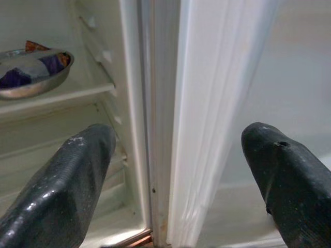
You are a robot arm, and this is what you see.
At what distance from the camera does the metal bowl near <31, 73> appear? 326 mm
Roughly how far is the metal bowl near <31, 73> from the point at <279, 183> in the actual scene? 371 mm
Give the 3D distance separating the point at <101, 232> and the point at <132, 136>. 370 mm
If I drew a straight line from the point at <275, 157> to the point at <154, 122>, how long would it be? 207 mm
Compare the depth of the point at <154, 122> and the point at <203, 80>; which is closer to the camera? the point at <203, 80>
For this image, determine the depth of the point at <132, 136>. 350 mm
